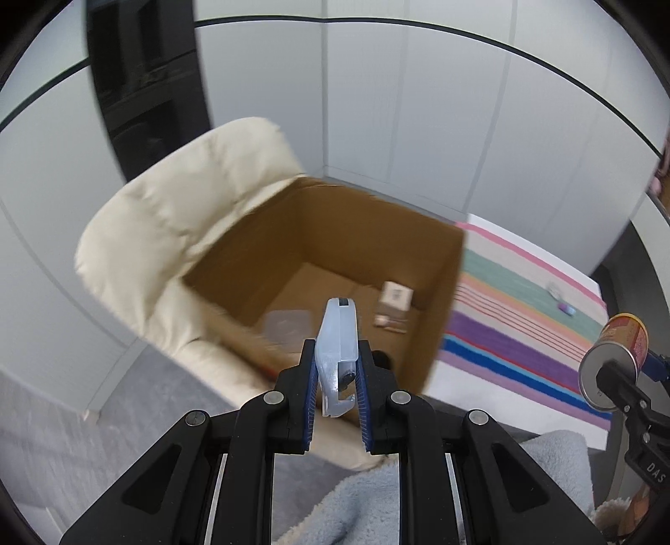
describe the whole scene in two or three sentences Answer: a black gripper is holding a pale blue plastic item in front of an open brown box resting on a cream padded seat. next to it is a white surface with colourful stripes, and a can is held by another black gripper on the right. white panels line the background and the floor is grey.
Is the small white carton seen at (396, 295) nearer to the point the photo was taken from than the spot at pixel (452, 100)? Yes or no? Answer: yes
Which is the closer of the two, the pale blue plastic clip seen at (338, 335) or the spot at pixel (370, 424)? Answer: the spot at pixel (370, 424)
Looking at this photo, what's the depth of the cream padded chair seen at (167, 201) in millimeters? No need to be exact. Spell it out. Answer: three hundred fifty-nine millimetres
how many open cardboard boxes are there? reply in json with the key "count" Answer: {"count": 1}
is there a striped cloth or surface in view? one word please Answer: yes
